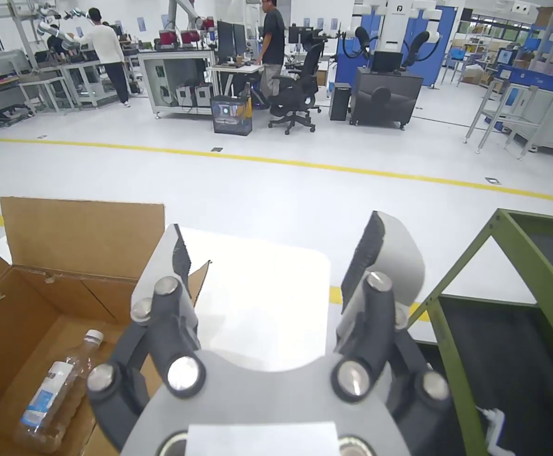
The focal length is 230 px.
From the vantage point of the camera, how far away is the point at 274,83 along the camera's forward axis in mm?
3096

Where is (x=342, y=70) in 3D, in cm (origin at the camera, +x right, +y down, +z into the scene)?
(123.9, -298.3, 409.4)

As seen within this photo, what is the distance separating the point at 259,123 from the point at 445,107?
3.929 meters

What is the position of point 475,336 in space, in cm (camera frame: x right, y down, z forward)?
(55.5, 30.5, 59.7)

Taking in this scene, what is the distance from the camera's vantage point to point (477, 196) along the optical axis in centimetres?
192.1

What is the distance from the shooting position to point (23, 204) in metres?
0.359

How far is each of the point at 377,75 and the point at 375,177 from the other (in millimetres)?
1662

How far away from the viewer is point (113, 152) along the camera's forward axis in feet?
8.052

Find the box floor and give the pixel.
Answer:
(27, 372)

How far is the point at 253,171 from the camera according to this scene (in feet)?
7.053

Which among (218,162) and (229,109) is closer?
(218,162)

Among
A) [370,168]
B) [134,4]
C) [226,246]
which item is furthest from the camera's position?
[134,4]

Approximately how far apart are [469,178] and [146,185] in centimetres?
309.7

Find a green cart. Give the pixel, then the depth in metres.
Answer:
[448,341], 0.573 metres

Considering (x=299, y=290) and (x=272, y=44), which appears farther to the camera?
(x=272, y=44)

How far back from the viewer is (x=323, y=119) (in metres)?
3.345

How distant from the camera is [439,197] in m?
1.889

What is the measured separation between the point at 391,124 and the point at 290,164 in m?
2.120

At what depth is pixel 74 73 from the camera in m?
3.669
